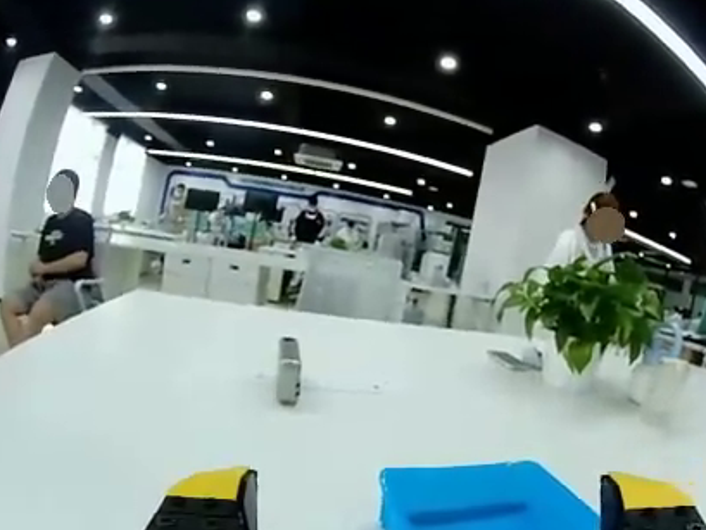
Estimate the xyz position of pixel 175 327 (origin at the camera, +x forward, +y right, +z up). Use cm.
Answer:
(75.8, -41.3, -12.8)

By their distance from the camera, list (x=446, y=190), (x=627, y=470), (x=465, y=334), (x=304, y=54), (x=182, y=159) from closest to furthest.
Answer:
1. (x=627, y=470)
2. (x=465, y=334)
3. (x=304, y=54)
4. (x=446, y=190)
5. (x=182, y=159)

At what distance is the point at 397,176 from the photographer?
5217 millimetres

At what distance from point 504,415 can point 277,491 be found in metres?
0.415

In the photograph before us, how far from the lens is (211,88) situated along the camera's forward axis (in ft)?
12.781

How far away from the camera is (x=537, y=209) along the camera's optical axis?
281.9cm

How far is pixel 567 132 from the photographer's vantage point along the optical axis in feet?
9.856

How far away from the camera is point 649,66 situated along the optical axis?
1.651 meters

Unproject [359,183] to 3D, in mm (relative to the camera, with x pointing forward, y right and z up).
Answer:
(5320, 75, 1195)

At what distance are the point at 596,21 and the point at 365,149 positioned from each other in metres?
3.717

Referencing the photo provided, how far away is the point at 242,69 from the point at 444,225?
11.334 feet

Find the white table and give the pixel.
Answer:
(121, 437)

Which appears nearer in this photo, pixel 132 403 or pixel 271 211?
pixel 132 403

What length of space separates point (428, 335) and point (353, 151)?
4.463m

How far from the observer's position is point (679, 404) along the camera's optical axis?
58.6 centimetres

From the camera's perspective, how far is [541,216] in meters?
2.818

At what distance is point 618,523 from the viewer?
0.057m

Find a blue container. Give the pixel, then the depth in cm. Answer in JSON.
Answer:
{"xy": [482, 527], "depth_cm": 25.8}

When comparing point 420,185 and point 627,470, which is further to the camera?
point 420,185
